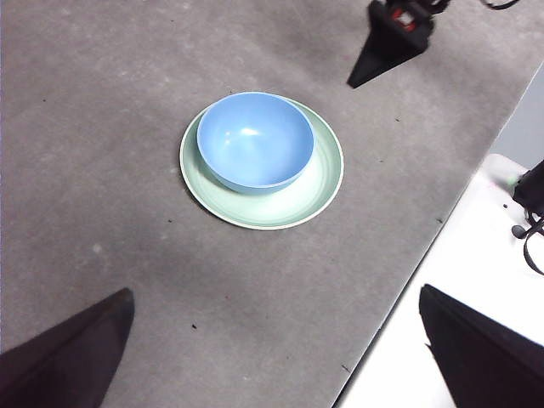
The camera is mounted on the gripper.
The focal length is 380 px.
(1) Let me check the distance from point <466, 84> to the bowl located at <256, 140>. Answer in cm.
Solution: 36.0
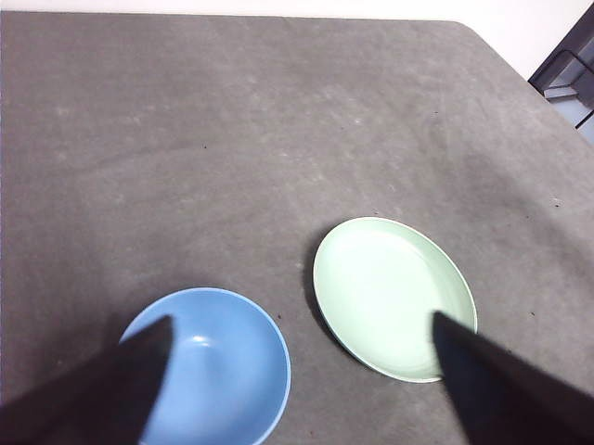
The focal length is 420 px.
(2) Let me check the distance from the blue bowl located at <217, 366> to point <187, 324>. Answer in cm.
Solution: 4.7
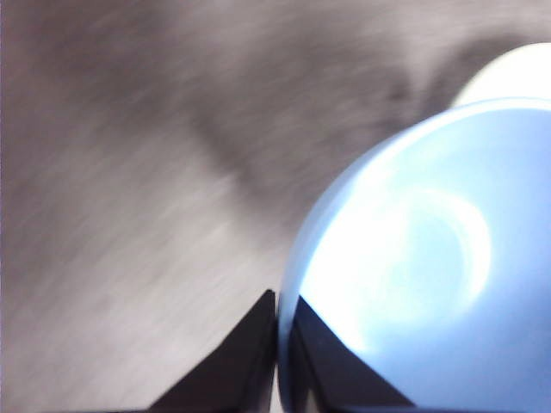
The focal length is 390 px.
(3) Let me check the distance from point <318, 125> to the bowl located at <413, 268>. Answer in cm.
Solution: 10.2
